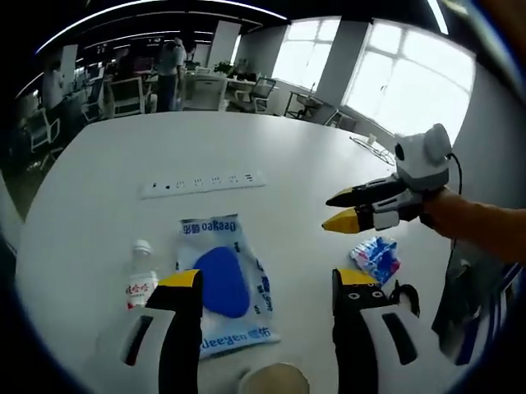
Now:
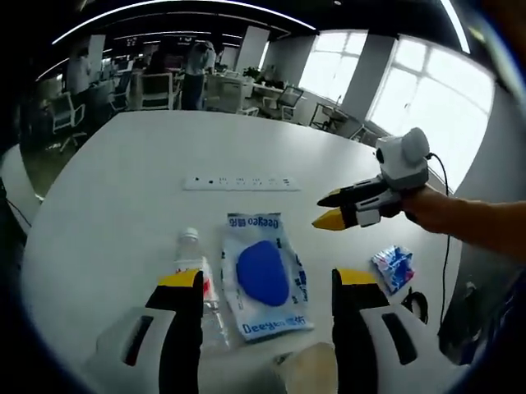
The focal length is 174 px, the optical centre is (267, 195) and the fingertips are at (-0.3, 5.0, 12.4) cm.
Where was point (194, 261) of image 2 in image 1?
[143, 276]
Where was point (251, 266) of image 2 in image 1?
[208, 275]
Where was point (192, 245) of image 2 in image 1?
[145, 257]
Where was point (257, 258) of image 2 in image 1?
[214, 266]
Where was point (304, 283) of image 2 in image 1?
[267, 290]
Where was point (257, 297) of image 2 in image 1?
[214, 309]
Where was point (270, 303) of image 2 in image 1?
[229, 314]
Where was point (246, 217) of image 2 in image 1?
[201, 222]
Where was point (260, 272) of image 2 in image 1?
[217, 282]
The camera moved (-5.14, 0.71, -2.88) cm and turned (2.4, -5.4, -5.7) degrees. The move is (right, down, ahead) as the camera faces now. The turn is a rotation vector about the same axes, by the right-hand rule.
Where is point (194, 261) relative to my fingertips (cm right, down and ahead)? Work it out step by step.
In image 1: (143, 276)
Lens distortion: too large to triangulate
Estimated depth ≈ 18.4 cm
Right of the camera ≈ -8.8 cm
Down from the camera ≈ 7.9 cm
From the fingertips = (right, down, depth) − fingertips = (-8.8, 7.9, 18.4) − (-0.3, 5.0, 12.4) = (-8.5, 2.9, 6.0) cm
Between the fingers? no
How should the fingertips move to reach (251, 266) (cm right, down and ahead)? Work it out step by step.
In image 1: (208, 275)
Lens distortion: too large to triangulate
Estimated depth ≈ 24.4 cm
Right of the camera ≈ -2.4 cm
Down from the camera ≈ 10.6 cm
From the fingertips = (right, down, depth) − fingertips = (-2.4, 10.6, 24.4) − (-0.3, 5.0, 12.4) = (-2.1, 5.6, 12.0) cm
Between the fingers? no
